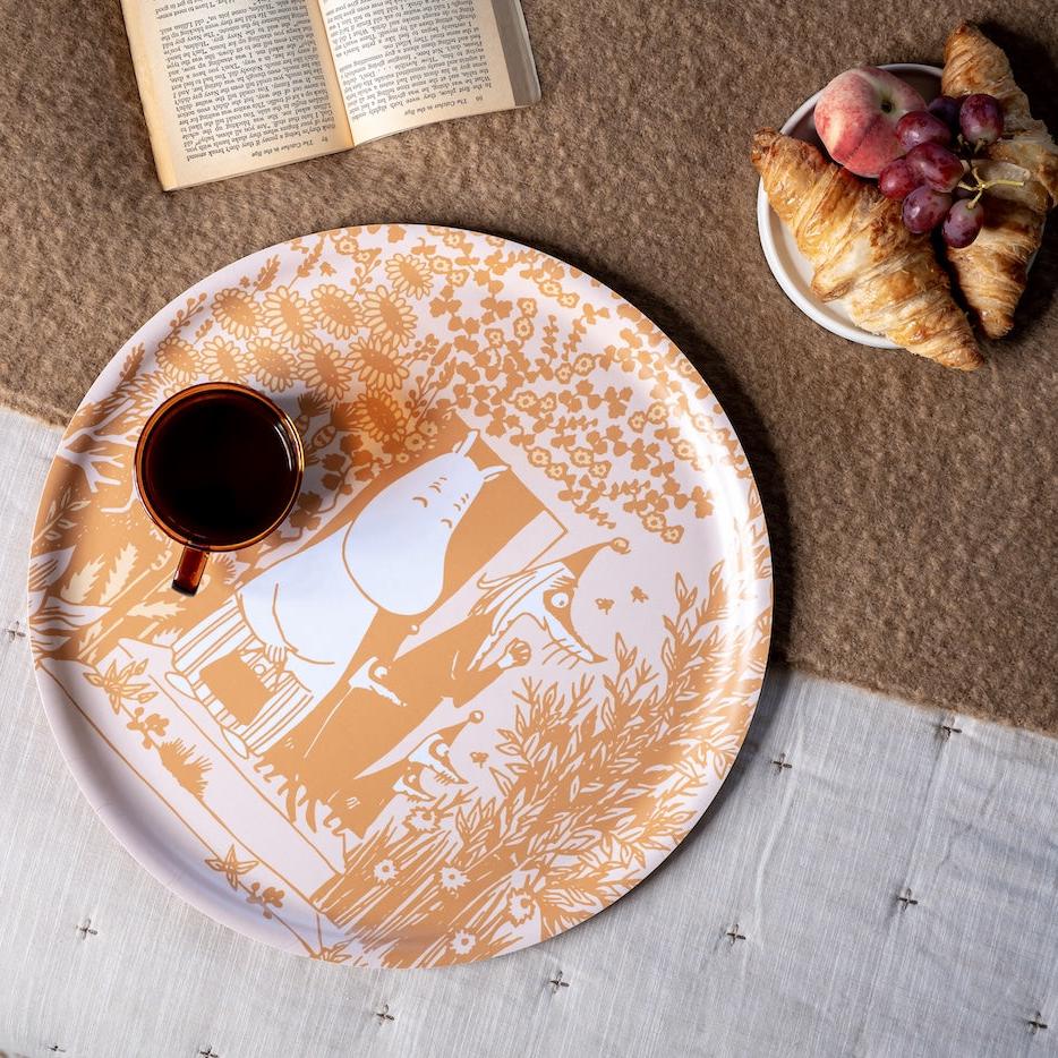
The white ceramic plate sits 79.7 centimetres from the camera.
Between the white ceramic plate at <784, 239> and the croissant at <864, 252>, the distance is 6.0 centimetres.
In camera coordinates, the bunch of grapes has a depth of 72.4 centimetres.
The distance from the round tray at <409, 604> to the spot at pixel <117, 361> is 20.7 centimetres.
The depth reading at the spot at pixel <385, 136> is 81.5 centimetres.
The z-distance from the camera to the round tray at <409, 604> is 78.6 centimetres.
